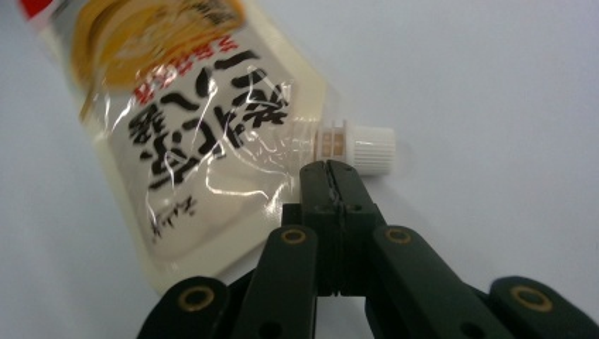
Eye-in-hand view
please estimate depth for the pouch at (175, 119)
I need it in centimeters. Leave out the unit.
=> 11.1
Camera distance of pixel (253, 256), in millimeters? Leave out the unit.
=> 89
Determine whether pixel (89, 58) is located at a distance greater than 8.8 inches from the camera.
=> No
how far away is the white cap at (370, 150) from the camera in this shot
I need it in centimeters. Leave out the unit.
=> 10.4
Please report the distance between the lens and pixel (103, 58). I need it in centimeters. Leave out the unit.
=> 12.2
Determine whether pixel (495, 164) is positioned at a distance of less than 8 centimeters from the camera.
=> No
